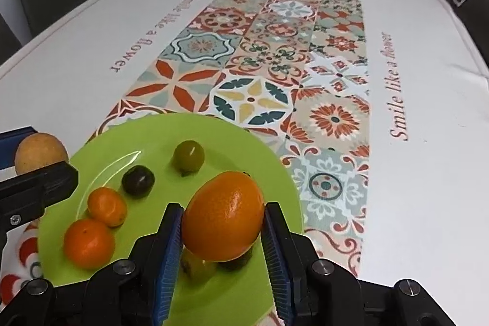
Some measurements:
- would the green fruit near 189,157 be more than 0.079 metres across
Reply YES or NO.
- NO
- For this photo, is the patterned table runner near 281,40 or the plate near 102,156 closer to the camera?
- the plate
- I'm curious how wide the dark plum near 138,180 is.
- approx. 0.026 metres
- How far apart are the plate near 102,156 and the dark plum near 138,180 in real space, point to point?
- approx. 0.055 metres
